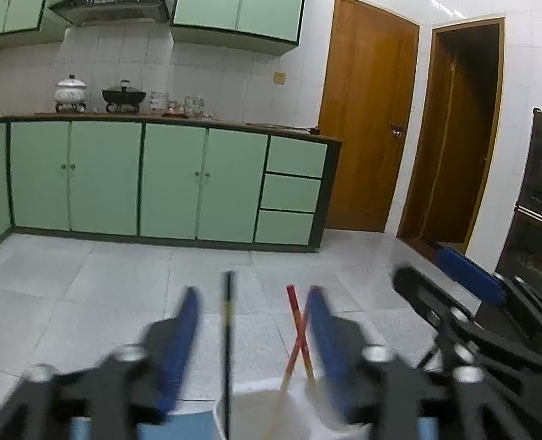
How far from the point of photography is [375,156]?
106.51 inches

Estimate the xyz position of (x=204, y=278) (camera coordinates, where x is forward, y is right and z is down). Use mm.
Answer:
(1644, -360, 318)

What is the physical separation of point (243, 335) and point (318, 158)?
1209 mm

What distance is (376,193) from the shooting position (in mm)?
2836

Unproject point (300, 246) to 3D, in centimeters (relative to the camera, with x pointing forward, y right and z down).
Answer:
(216.7, 20.4, 18.1)

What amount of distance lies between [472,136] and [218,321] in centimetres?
295.0

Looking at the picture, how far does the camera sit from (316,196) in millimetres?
2059

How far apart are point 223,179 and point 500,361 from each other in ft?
6.052

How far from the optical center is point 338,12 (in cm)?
217.9

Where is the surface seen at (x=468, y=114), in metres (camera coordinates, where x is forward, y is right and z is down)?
(2.554, 1.992, -1.044)

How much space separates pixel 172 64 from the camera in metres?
2.053

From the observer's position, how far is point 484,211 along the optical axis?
1881 millimetres

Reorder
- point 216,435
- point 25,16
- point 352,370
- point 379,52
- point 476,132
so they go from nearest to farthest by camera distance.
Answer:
point 352,370 → point 216,435 → point 25,16 → point 379,52 → point 476,132

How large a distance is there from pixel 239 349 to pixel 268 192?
1.064 metres

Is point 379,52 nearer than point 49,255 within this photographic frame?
No

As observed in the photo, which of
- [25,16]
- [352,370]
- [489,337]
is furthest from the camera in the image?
[25,16]

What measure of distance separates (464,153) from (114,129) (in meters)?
3.070

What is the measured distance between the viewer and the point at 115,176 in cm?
172.1

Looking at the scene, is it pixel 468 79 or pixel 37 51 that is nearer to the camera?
pixel 37 51

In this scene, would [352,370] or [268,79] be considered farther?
[268,79]

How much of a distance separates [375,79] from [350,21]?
1.858 ft

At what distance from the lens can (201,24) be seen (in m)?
1.609

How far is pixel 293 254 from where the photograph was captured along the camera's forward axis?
2145 millimetres
